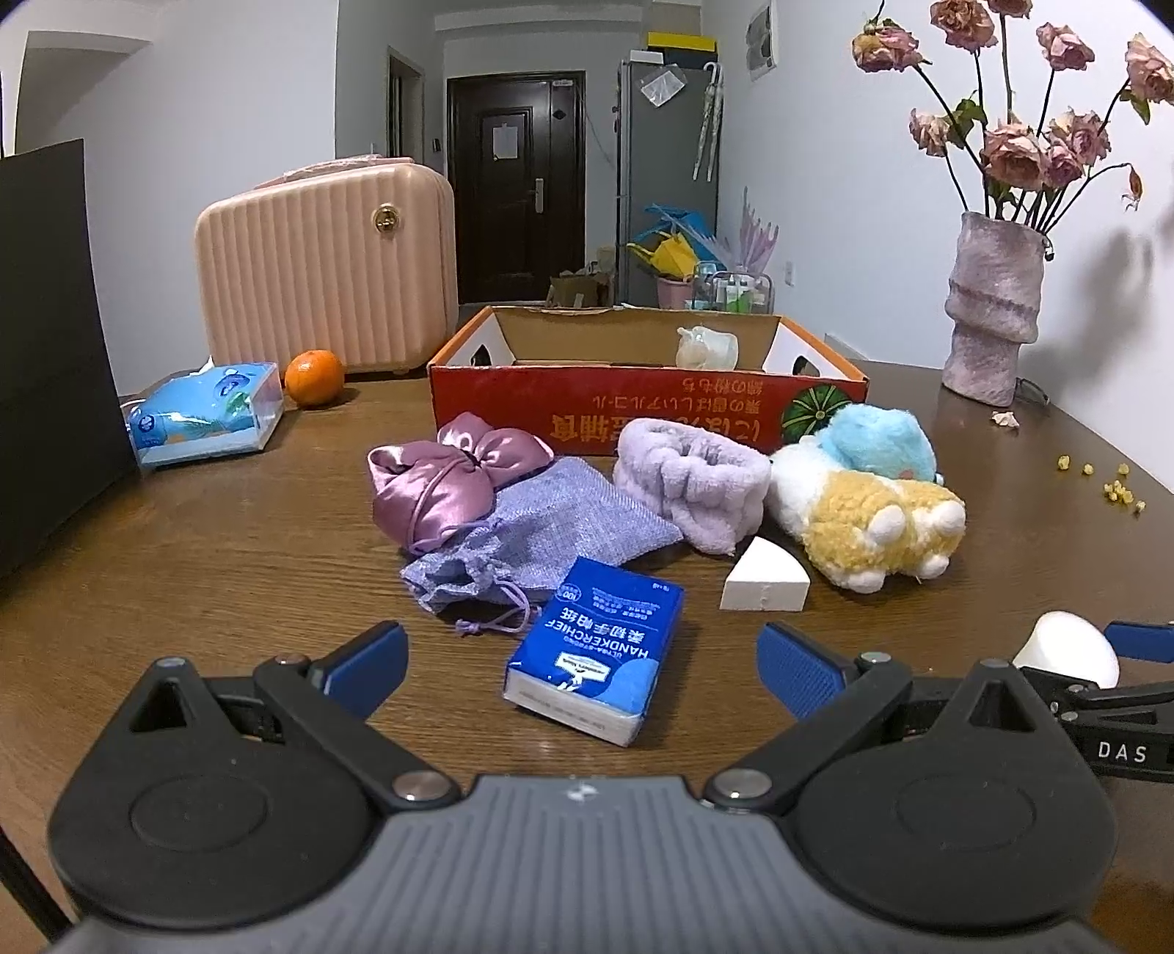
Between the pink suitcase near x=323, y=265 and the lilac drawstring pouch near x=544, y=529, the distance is 0.438 meters.
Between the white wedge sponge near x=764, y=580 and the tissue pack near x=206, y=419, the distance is 0.448 meters.
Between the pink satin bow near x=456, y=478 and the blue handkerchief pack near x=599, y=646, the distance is 0.127 meters.
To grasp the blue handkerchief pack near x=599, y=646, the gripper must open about 0.054 meters.
